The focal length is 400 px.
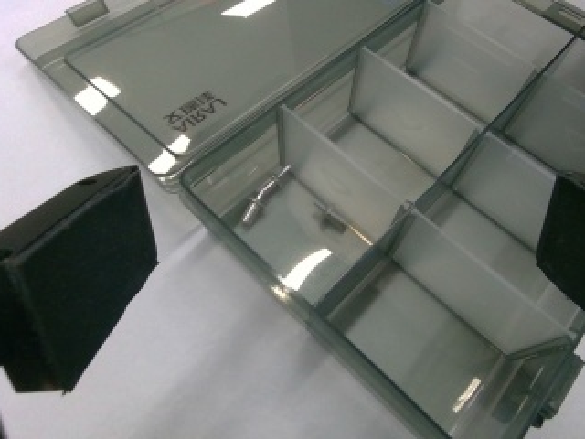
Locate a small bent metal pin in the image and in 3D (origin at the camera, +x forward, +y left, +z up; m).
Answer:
[265, 196], at (0.182, 0.012, 0.010)

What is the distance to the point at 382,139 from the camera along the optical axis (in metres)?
0.197

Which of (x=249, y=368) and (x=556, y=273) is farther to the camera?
(x=249, y=368)

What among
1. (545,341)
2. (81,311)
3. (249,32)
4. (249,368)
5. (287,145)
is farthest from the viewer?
(249,32)

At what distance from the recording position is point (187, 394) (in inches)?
5.74

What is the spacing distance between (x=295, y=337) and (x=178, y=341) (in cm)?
4.4

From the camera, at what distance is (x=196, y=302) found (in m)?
0.161

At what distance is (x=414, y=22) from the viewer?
197mm

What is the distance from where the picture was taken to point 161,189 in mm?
184

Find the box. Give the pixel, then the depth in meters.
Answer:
[238,240], 0.129 meters

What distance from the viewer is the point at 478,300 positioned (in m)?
0.138

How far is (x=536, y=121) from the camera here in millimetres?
181

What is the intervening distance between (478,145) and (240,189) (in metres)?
0.104

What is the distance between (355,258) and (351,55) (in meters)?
0.088

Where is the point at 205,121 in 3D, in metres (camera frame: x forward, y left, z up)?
(0.190, 0.040, 0.046)

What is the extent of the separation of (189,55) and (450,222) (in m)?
0.164

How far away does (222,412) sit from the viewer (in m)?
0.143

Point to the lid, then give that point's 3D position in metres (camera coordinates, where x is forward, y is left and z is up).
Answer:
(211,63), at (0.220, 0.044, 0.085)

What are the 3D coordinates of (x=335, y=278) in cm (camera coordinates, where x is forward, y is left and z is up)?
(16.5, -1.8, -2.5)

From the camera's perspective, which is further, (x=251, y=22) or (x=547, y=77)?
(x=251, y=22)
